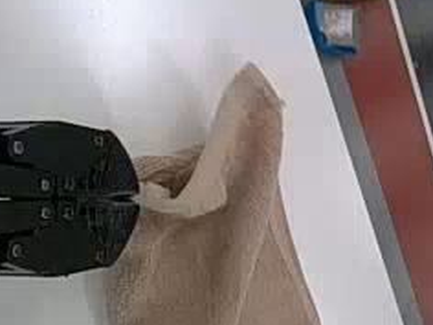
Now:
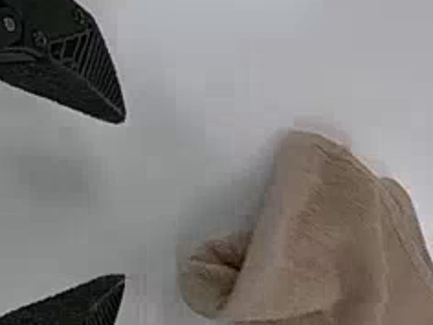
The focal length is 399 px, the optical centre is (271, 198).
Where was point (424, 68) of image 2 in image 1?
[223, 63]
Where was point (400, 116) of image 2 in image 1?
[191, 99]
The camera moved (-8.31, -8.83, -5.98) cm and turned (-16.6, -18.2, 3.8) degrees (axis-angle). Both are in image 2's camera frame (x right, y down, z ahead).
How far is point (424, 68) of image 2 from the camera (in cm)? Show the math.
In image 1: (223, 63)
Lens distortion: small
With the camera's turn undone = (223, 63) rotated by (16.6, 18.2, -3.8) degrees = (340, -88)
Disparity in y = -88 - 68 = -156 px
Pixels from centre = -88 - 198 = -286 px
Depth = (focal length * move down - pixels from centre * move ahead) / disparity = (399 * (-8.83) - (-286) * (-5.98)) / (-156) = (-3523.17 - 1710.28) / (-156) = -5233.45 / (-156) = 33.5 cm
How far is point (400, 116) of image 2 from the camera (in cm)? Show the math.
In image 1: (191, 99)
Lens distortion: small
With the camera's turn undone = (191, 99) rotated by (16.6, 18.2, -3.8) degrees = (307, -33)
Disparity in y = -33 - 116 = -149 px
Pixels from centre = -33 - 198 = -231 px
Depth = (focal length * move down - pixels from centre * move ahead) / disparity = (399 * (-8.83) - (-231) * (-5.98)) / (-149) = (-3523.17 - 1381.38) / (-149) = -4904.55 / (-149) = 32.9 cm
